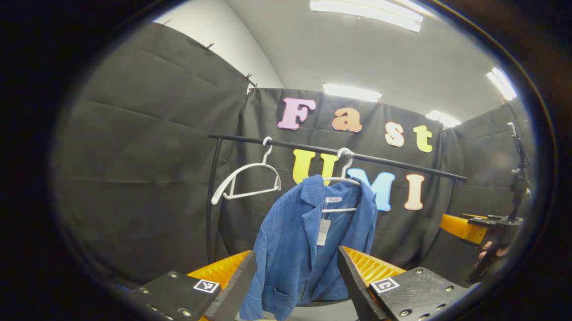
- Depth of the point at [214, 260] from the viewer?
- ~0.871 meters
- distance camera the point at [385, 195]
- ~0.945 meters
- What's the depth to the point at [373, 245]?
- ~0.860 meters
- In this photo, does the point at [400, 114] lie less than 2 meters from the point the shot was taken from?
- yes
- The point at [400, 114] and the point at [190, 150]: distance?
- ~1.687 meters
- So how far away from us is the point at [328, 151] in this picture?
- ~0.455 meters
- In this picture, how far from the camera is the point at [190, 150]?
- ~0.887 meters
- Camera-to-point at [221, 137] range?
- ~0.567 meters
